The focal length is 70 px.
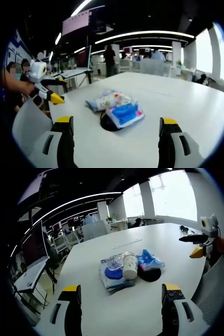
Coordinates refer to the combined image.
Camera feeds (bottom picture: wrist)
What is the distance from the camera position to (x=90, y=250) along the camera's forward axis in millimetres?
645

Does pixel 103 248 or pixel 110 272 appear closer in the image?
pixel 110 272

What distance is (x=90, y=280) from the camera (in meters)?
0.32

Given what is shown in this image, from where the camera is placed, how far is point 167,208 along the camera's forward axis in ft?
5.95

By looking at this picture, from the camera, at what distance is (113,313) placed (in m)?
0.17

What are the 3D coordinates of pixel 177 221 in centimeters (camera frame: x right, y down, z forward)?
(185.2, -104.5, 160.1)

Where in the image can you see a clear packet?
[115, 261]

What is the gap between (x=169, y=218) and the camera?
73.63 inches

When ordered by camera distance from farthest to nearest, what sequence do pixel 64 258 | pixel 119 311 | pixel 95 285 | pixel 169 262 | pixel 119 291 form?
pixel 64 258, pixel 169 262, pixel 95 285, pixel 119 291, pixel 119 311

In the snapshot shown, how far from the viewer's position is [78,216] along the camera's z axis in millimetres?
2676

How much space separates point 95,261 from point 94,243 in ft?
1.27

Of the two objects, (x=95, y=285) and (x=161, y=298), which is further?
(x=95, y=285)

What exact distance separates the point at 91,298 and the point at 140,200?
12.628 feet

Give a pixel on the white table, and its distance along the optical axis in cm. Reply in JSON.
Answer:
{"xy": [164, 238], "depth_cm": 61.2}

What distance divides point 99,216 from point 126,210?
2.27 m

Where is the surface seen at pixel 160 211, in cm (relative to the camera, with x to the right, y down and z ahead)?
(154.6, -160.8, 213.9)

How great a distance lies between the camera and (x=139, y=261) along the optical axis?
317 millimetres

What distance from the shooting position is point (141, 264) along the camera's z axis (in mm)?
296

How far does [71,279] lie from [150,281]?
0.39m
